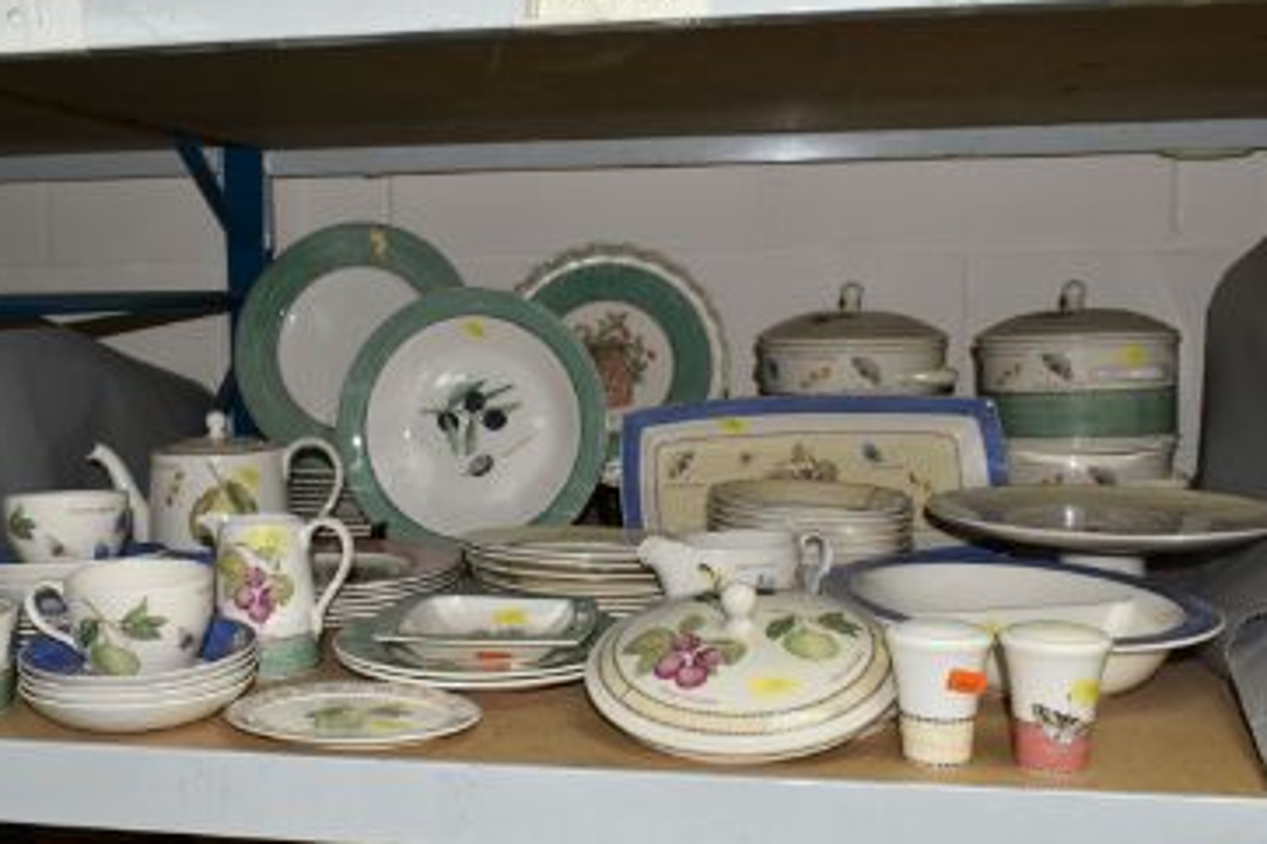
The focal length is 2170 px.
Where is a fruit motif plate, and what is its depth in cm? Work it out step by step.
Pixel: (806, 450)
Endpoints: (624, 460), (999, 439)
Apparent span = √((999 − 624)² + (460 − 439)²) = 376 px
Physical span ≈ 37.8 cm
Distance from the camera = focal length × physical span / apparent span = 2170 × 37.8 / 376 = 218.2 cm
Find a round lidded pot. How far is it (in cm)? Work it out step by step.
Pixel: (852, 351)
Endpoints: (757, 351), (943, 355)
Apparent span = √((943 − 757)² + (355 − 351)²) = 186 px
Physical span ≈ 18.9 cm
Distance from the camera = focal length × physical span / apparent span = 2170 × 18.9 / 186 = 220.5 cm
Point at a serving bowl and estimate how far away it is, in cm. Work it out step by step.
Pixel: (1037, 597)
Endpoints: (838, 572), (1216, 632)
Apparent span = √((1216 − 838)² + (632 − 572)²) = 383 px
Physical span ≈ 33.6 cm
Distance from the camera = focal length × physical span / apparent span = 2170 × 33.6 / 383 = 190.4 cm
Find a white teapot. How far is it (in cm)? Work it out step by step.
Pixel: (211, 481)
Endpoints: (117, 488), (341, 460)
Apparent span = √((341 − 117)² + (488 − 460)²) = 226 px
Physical span ≈ 21.3 cm
Distance from the camera = focal length × physical span / apparent span = 2170 × 21.3 / 226 = 204.5 cm
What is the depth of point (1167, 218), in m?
2.47
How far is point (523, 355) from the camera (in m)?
2.31
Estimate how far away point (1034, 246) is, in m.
2.50
